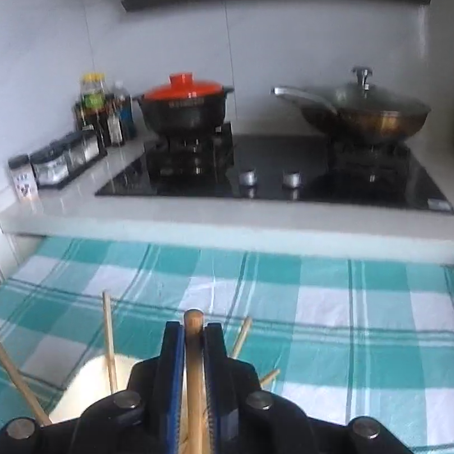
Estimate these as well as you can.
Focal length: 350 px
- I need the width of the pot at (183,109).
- approx. 8.2in
